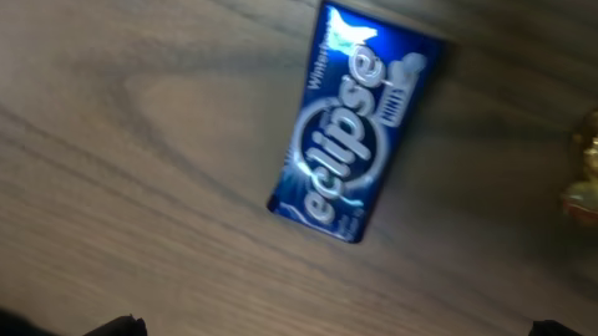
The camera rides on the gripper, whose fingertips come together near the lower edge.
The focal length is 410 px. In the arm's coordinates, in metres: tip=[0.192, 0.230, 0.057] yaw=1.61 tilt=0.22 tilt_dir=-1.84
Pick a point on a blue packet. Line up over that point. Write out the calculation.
Blue packet: pixel (356, 122)
Where the gripper would land: (382, 200)
Error right in the picture ~ -0.008 m
Error up in the picture ~ 0.036 m
Picture right, in the arm's axes = (cos(yaw), sin(yaw)) = (cos(1.61), sin(1.61)) = (-0.039, 0.999)
Picture up, in the arm's axes = (-sin(yaw), cos(yaw)) = (-0.999, -0.039)
Move = error right * picture right + error up * picture up = -0.008 * (-0.039, 0.999) + 0.036 * (-0.999, -0.039) = (-0.036, -0.009) m
New position = tip + move = (0.192, 0.230) + (-0.036, -0.009) = (0.156, 0.221) m
Distance to move = sqrt((-0.036)**2 + (-0.009)**2) = 0.037 m
Already lined up (within 0.02 m)? 0.037 >= 0.02, so no
